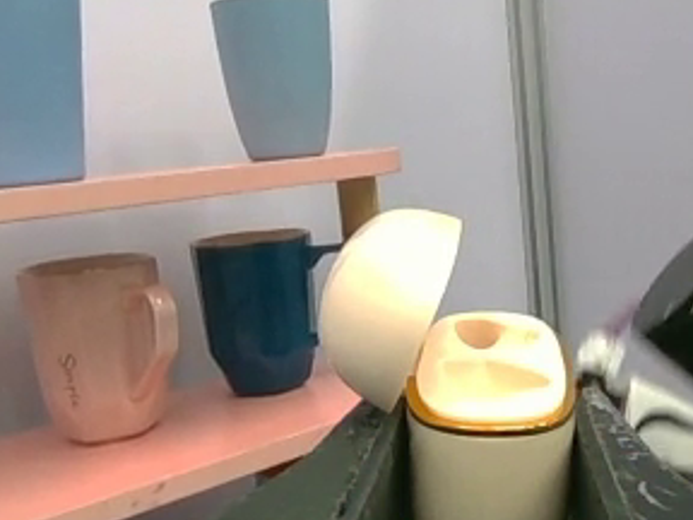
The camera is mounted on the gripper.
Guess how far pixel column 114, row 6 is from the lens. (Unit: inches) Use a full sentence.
Pixel column 114, row 6 sits 30 inches from the camera.
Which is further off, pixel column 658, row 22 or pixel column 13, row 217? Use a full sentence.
When pixel column 658, row 22 and pixel column 13, row 217 are compared by camera distance, the farther is pixel column 658, row 22.
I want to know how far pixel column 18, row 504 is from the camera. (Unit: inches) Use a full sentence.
Measured from the camera, pixel column 18, row 504 is 21 inches away.
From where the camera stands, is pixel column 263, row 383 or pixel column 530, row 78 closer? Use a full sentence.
Between pixel column 263, row 383 and pixel column 530, row 78, the lens is nearest to pixel column 263, row 383.
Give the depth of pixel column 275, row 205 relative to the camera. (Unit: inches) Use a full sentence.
The range from the camera to pixel column 275, row 205 is 34 inches.
